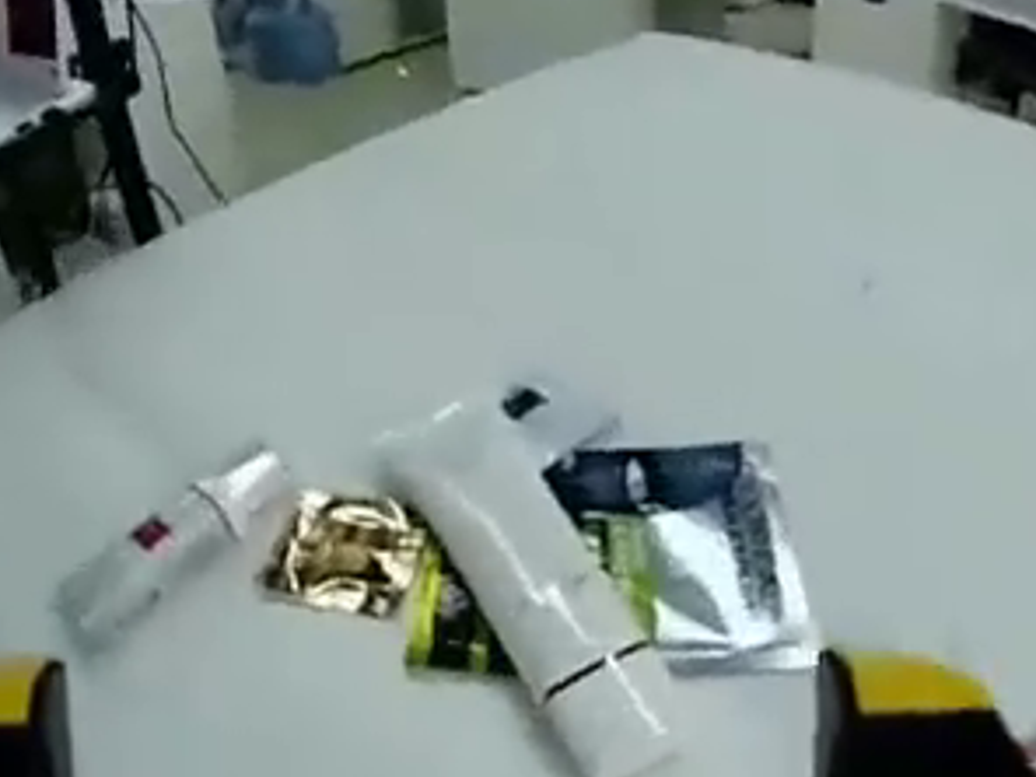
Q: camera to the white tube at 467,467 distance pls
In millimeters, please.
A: 303 millimetres
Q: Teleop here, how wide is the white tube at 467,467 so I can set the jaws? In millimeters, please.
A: 43 millimetres
